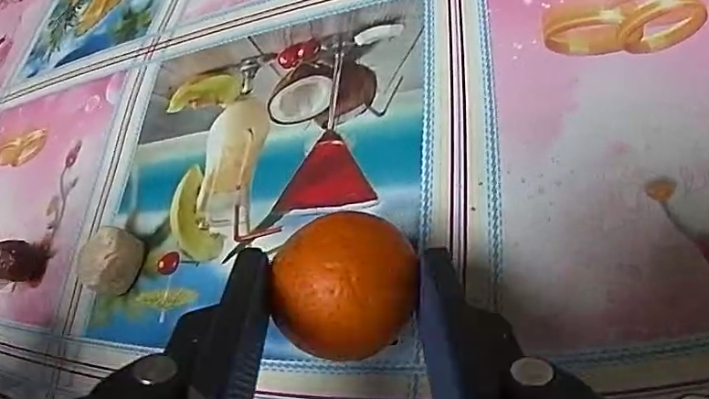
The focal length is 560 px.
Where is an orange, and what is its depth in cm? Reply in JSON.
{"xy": [343, 279], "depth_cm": 10.6}
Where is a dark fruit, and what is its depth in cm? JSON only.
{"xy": [13, 258], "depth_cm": 20.5}
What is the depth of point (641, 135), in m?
0.137
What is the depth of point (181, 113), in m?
0.225
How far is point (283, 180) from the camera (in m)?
0.182
